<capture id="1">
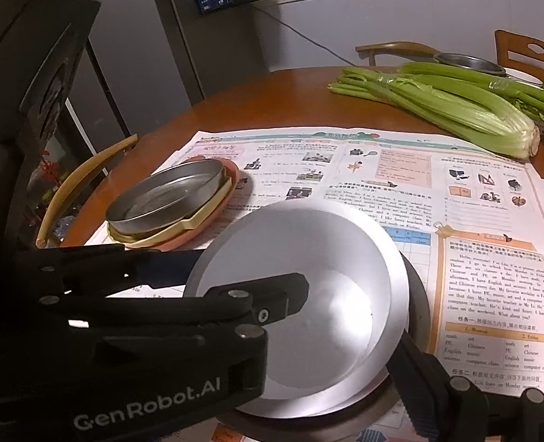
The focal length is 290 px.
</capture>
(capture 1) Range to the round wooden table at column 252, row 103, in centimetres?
56.9 centimetres

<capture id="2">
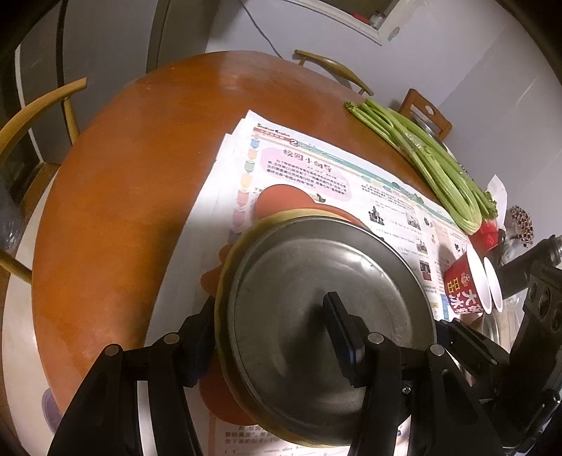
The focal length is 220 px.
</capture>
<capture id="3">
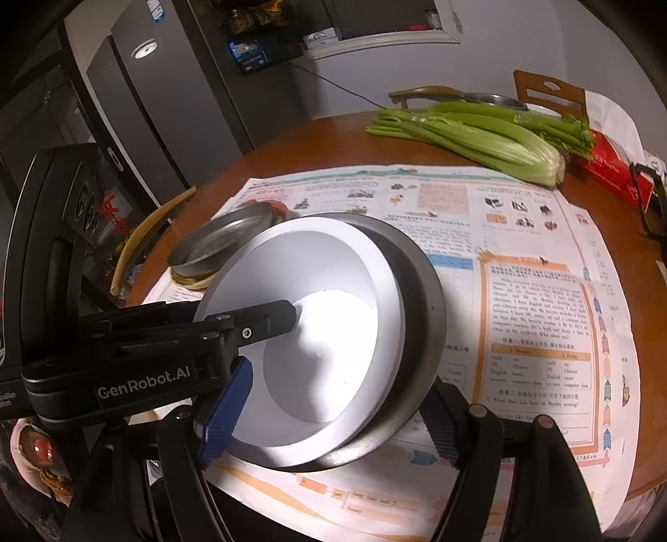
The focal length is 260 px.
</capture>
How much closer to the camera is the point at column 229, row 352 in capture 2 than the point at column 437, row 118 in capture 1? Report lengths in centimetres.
25.9 centimetres

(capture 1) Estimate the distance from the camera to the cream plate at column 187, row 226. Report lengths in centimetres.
24.5 centimetres

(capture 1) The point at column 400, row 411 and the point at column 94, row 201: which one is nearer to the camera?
The point at column 400, row 411

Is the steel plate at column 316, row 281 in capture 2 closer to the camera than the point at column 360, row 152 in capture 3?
Yep

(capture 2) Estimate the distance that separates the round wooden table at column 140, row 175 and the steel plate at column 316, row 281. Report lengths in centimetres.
15.9 centimetres

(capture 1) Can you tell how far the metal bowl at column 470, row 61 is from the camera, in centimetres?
46.0 centimetres

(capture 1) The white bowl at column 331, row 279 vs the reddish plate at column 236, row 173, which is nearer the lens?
The white bowl

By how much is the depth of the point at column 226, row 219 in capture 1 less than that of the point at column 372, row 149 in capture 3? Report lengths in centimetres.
11.5 centimetres

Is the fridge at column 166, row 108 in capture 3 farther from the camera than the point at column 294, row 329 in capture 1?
Yep

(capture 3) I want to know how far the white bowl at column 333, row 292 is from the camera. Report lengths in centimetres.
14.1 centimetres

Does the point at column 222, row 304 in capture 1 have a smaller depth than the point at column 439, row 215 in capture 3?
Yep

